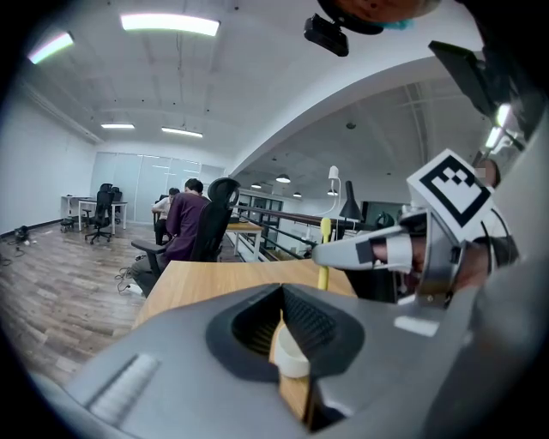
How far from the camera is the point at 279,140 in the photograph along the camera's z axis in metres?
1.862

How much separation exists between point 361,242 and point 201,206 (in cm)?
105.8

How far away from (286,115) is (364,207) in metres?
5.090

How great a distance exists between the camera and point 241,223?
1.723m

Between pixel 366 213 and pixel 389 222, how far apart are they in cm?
475.1

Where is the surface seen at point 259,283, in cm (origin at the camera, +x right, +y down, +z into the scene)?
(-5.7, 22.6, 42.6)

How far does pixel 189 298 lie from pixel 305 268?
0.495 meters

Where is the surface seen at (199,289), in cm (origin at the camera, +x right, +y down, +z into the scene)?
(-22.8, 21.0, 32.6)

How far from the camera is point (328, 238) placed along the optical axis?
170mm

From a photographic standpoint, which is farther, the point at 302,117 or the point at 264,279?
the point at 302,117

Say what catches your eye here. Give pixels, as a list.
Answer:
- cup (292, 359)

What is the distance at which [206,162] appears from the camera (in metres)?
3.850

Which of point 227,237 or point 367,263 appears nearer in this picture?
point 367,263

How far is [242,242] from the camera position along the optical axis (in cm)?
269.7

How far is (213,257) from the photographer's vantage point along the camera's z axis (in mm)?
814

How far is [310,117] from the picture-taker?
4.005 ft

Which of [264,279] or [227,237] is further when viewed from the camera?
[227,237]

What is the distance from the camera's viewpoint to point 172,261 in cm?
43.0
